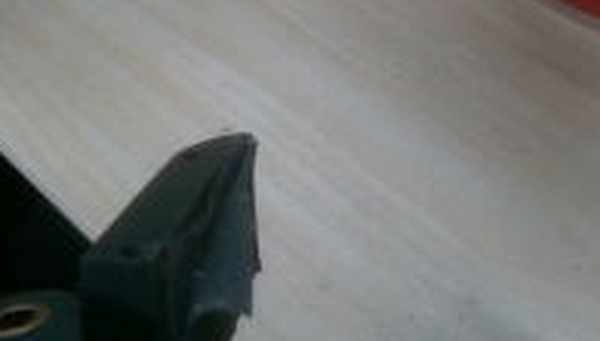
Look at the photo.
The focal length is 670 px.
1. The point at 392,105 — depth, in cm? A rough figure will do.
around 17 cm
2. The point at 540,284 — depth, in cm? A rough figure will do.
around 14 cm
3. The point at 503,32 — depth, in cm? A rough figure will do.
around 18 cm
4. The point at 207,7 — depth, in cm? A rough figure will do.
around 19 cm
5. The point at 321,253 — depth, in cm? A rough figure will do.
around 15 cm
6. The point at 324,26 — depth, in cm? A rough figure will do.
around 18 cm
